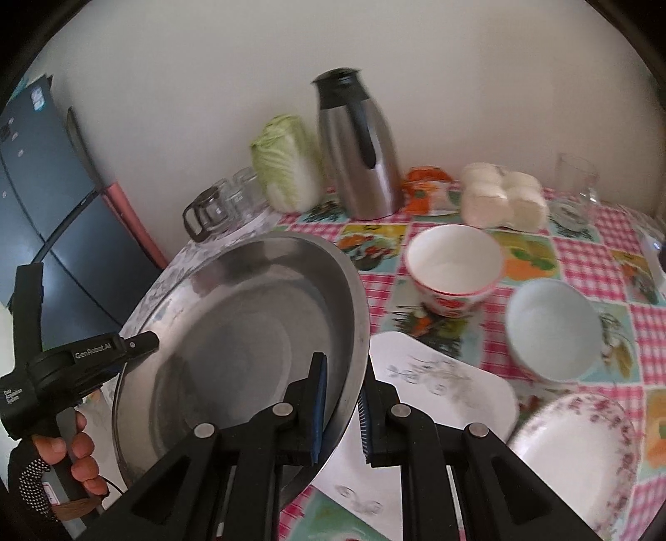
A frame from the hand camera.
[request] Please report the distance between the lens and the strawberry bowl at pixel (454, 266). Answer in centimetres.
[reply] 29.4 centimetres
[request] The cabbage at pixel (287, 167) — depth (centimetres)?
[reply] 43.4 centimetres
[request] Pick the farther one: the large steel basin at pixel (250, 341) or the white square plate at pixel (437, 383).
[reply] the white square plate
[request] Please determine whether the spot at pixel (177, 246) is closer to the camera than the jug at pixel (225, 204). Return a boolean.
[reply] false
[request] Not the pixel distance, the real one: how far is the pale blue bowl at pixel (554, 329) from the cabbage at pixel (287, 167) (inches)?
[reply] 19.1 inches
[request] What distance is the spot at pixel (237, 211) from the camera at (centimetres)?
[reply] 56.7 centimetres
